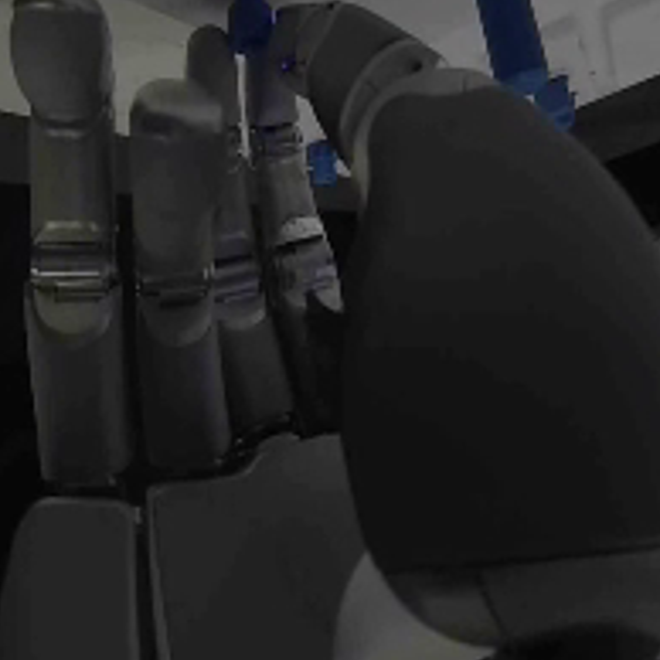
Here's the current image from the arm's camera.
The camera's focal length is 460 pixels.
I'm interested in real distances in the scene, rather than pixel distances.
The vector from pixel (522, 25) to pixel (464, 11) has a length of 4 cm.
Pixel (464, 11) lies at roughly 14 cm from the camera.
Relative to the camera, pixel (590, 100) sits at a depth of 30 cm.
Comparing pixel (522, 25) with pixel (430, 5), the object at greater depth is pixel (430, 5).
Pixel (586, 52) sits 21 cm from the camera.
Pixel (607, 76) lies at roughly 25 cm from the camera.
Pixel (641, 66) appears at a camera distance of 24 cm.
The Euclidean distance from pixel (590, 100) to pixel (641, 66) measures 6 cm.
